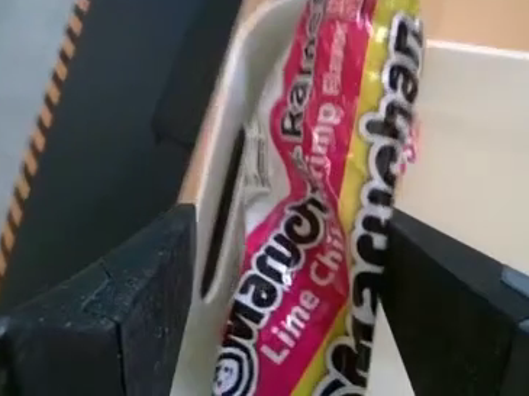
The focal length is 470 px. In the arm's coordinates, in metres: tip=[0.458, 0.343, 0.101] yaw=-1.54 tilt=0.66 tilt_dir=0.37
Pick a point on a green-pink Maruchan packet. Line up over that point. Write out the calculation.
Green-pink Maruchan packet: at (328, 164)
Going straight down, the gripper lands at: (280, 221)
Gap right in the picture: about 0.012 m
Gap up in the picture: about 0.012 m
Picture right, in the arm's axes = (cos(yaw), sin(yaw)) = (cos(-1.54), sin(-1.54)) = (0.031, -1.000)
Picture up, in the arm's axes = (-sin(yaw), cos(yaw)) = (1.000, 0.031)
Move = gap right * picture right + gap up * picture up = 0.012 * (0.031, -1.000) + 0.012 * (1.000, 0.031) = (0.012, -0.012) m
Goal = tip + move = (0.458, 0.343) + (0.012, -0.012) = (0.470, 0.331) m
Distance to move = sqrt(0.012^2 + (-0.012)^2) = 0.017 m
Already lined up (within 0.02 m)? 0.017 < 0.02, so yes
